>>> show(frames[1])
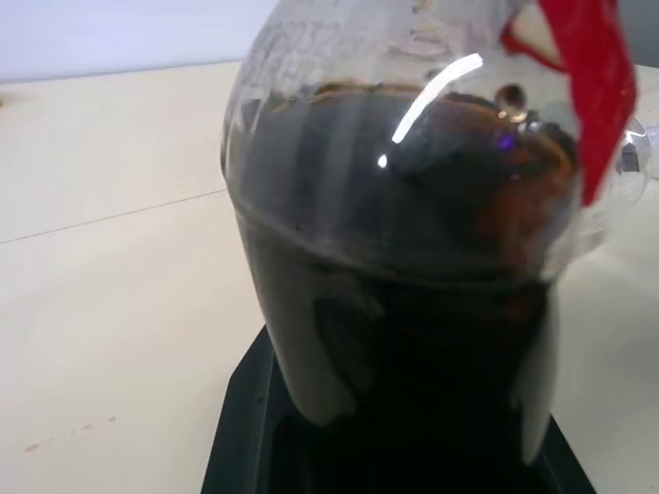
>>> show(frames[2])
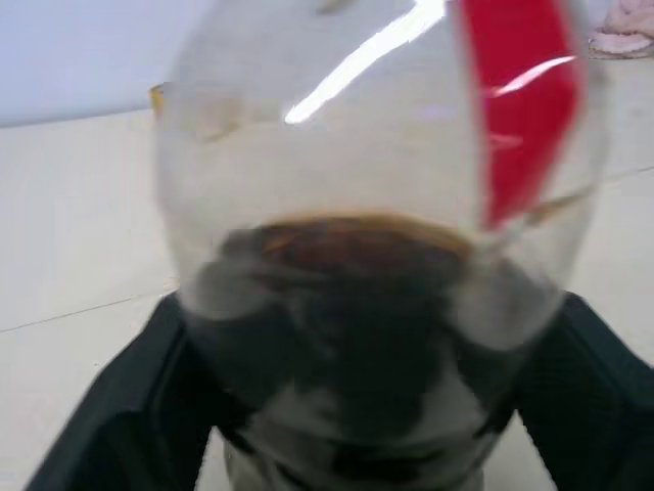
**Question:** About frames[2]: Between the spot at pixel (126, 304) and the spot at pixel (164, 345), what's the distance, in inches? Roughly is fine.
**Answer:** 6

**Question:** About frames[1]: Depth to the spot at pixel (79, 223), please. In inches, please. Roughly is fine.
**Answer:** 9

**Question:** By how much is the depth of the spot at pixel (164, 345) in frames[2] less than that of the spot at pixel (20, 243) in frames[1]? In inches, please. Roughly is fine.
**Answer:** 6

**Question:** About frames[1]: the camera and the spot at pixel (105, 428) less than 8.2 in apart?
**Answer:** yep

